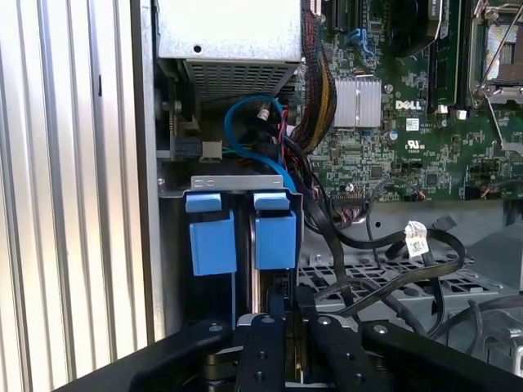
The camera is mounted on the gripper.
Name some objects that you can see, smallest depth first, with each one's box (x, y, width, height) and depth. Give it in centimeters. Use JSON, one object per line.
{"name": "silver heat sink", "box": [157, 0, 145, 102], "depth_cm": 13.9}
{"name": "blue plastic drive caddy", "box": [186, 194, 51, 82], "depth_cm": 15.6}
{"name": "blue plastic drive caddy", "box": [253, 192, 44, 78], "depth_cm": 16.0}
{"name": "black cable", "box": [466, 300, 18, 55], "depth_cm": 19.4}
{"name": "black cable", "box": [292, 175, 62, 131], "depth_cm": 20.0}
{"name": "black cable", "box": [432, 295, 91, 45], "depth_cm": 20.7}
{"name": "multicolored wire bundle", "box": [291, 10, 46, 144], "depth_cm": 21.4}
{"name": "blue cable", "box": [224, 95, 72, 97], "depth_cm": 21.5}
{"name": "black cooling fan", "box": [391, 0, 53, 57], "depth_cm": 24.1}
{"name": "black cable", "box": [422, 251, 23, 86], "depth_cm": 24.6}
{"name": "silver heat sink", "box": [333, 78, 49, 49], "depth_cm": 28.8}
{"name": "green motherboard", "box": [311, 0, 212, 201], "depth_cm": 31.5}

